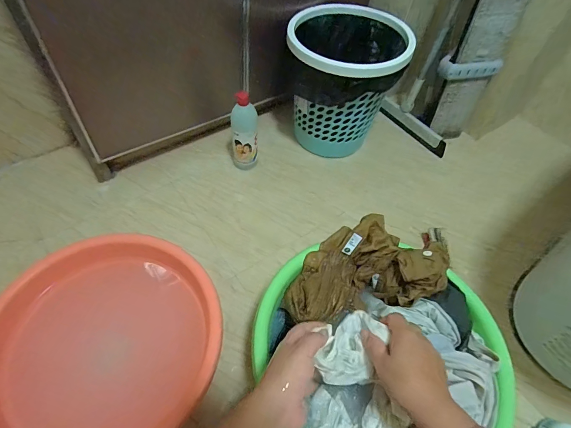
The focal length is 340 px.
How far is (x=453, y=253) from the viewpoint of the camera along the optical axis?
0.735 m

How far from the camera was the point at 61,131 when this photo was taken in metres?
0.816

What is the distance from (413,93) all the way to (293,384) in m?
0.822

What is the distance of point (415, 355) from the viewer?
1.288 ft

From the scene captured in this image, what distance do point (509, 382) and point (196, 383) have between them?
435mm

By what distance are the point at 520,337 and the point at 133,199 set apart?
0.835 meters

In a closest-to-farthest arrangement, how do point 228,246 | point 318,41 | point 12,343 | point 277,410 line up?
point 277,410, point 12,343, point 228,246, point 318,41

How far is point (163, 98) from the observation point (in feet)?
2.536

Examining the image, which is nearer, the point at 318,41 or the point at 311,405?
the point at 311,405

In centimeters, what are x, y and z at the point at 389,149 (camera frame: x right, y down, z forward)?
(27.5, -17.0, 90.5)

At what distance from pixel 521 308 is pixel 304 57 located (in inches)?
25.74

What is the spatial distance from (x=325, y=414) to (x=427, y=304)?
0.216 metres

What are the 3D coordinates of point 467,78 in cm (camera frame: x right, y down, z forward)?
(42.9, -31.9, 81.3)

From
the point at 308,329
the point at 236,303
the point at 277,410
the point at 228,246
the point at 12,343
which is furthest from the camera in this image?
the point at 228,246

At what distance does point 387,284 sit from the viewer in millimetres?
534

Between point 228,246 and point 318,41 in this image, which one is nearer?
point 228,246

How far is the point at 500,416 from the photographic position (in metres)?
0.454

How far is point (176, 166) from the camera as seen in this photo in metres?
0.801

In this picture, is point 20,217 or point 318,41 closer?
point 20,217

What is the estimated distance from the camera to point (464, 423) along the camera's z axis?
33.0 cm

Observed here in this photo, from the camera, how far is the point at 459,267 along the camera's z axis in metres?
0.722

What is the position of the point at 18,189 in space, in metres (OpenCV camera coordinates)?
(-0.590, -0.054, 0.722)

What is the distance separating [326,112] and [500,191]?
1.538 ft
